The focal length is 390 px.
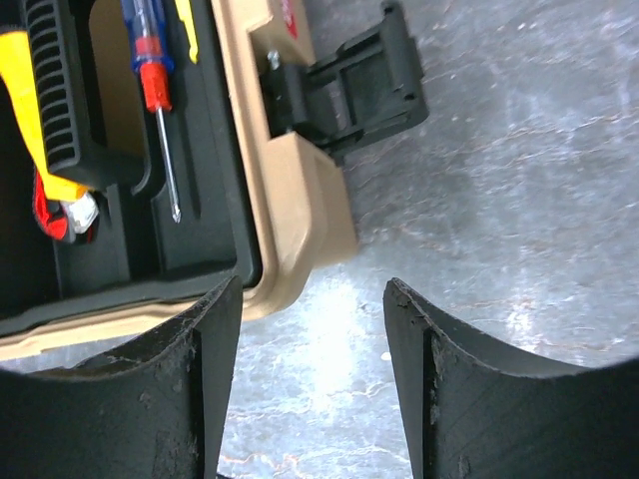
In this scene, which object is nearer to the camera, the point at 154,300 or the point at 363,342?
the point at 154,300

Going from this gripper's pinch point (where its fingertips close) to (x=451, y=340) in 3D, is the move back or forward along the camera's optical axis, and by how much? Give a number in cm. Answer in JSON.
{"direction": "back", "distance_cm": 6.3}

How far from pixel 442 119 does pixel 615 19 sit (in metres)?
0.12

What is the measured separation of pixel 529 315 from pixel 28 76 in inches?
14.45

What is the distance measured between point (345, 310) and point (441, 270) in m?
0.09

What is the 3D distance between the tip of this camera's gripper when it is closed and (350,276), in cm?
18.1

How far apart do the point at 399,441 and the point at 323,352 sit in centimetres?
9.2

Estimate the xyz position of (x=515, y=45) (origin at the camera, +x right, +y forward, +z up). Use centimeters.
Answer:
(14.4, 28.2, 14.3)

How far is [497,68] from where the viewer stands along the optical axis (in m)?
0.29

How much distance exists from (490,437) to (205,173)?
202 millimetres

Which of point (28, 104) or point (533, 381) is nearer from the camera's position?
point (533, 381)

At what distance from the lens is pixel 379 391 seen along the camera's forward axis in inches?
12.50

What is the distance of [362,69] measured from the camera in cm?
18.3

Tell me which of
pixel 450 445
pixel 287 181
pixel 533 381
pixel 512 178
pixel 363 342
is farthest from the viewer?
pixel 363 342

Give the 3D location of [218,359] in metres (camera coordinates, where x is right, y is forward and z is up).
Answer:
(-0.028, 0.110, -0.034)

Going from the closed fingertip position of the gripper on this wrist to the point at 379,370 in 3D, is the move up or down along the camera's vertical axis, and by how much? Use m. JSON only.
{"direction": "down", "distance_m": 0.088}

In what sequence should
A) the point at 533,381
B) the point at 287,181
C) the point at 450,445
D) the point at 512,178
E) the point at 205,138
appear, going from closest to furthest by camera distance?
the point at 533,381, the point at 450,445, the point at 287,181, the point at 205,138, the point at 512,178

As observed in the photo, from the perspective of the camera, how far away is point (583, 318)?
0.27 metres

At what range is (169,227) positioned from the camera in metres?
0.24

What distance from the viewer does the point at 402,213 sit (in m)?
0.31

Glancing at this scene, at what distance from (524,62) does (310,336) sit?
0.27 metres

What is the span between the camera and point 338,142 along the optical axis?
0.20 meters

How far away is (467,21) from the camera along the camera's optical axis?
295 mm

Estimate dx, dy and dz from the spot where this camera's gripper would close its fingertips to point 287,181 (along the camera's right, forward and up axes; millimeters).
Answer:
(-10, 8, 42)

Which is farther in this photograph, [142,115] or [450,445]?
[142,115]

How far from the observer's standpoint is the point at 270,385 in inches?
13.95

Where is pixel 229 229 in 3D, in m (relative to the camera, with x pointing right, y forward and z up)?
(-0.050, 0.220, 0.007)
